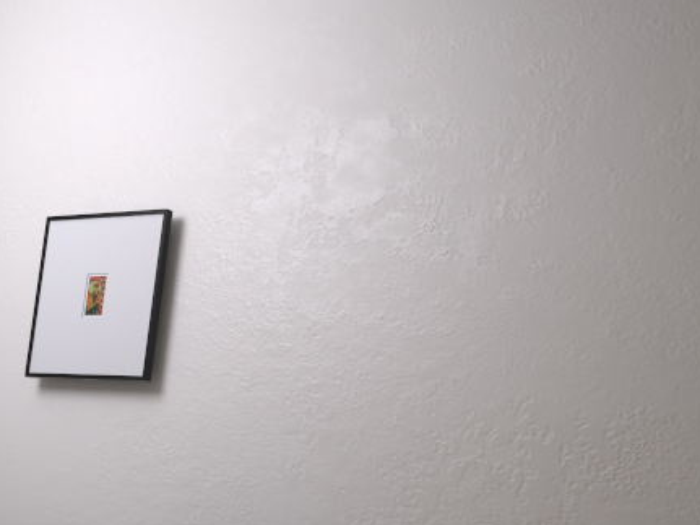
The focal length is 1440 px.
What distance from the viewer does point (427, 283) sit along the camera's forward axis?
13.8ft

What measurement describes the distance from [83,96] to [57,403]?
3.68 ft

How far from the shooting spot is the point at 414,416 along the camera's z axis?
4117mm

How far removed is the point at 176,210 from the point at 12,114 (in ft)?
3.24

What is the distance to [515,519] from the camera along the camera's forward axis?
3.86m

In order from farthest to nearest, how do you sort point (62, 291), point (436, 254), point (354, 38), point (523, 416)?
point (62, 291), point (354, 38), point (436, 254), point (523, 416)

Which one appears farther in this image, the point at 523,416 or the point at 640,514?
the point at 523,416

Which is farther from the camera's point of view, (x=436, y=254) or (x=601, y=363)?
(x=436, y=254)

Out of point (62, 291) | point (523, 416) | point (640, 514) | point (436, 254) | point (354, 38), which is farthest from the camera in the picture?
point (62, 291)

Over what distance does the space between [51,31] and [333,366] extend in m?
1.92

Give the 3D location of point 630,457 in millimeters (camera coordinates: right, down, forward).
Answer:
(724, 504, 3717)

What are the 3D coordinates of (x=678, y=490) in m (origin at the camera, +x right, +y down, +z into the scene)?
(0.83, 0.57, 3.63)

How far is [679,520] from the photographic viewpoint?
360 cm

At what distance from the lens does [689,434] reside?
365 centimetres

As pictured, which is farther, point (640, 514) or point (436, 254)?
point (436, 254)

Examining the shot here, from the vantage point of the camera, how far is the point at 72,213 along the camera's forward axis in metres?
5.13

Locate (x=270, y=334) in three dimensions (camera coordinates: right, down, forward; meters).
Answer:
(-0.25, 0.22, 4.49)

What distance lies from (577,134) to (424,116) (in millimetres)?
514

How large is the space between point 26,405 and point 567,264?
83.0 inches

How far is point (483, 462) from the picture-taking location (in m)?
3.96

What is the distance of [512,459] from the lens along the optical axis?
391cm

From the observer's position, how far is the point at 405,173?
4337 mm

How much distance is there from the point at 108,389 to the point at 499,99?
1655mm
